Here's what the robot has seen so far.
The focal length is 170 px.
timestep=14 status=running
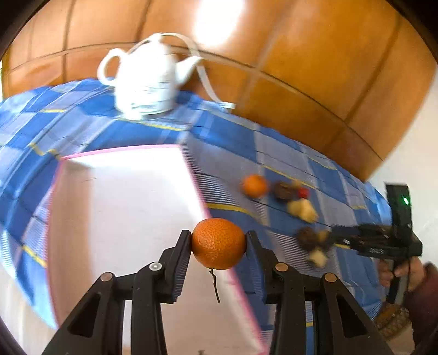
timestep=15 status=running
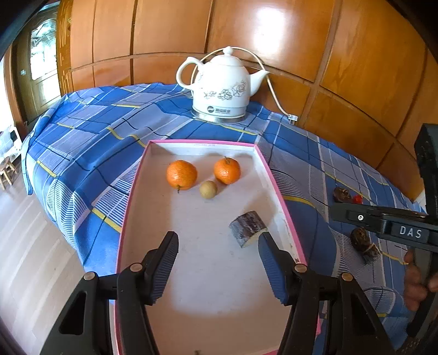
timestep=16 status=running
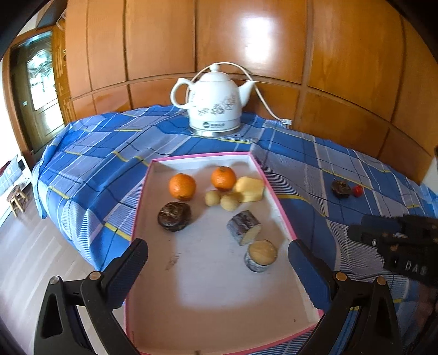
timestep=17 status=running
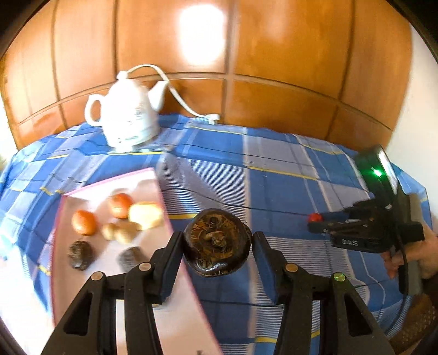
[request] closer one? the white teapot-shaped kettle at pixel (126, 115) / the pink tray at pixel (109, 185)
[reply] the pink tray
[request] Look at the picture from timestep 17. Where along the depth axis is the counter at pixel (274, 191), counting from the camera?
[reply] 30.2 cm
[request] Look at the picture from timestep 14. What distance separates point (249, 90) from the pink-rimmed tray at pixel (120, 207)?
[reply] 47.9 cm
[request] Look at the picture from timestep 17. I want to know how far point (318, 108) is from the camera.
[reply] 44.3 cm
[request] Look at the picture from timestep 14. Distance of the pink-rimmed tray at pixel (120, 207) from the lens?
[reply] 18.9 cm
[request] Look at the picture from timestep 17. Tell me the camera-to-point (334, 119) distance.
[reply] 45.6 cm
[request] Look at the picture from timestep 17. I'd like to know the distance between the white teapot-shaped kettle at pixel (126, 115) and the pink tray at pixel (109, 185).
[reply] 17.5 cm
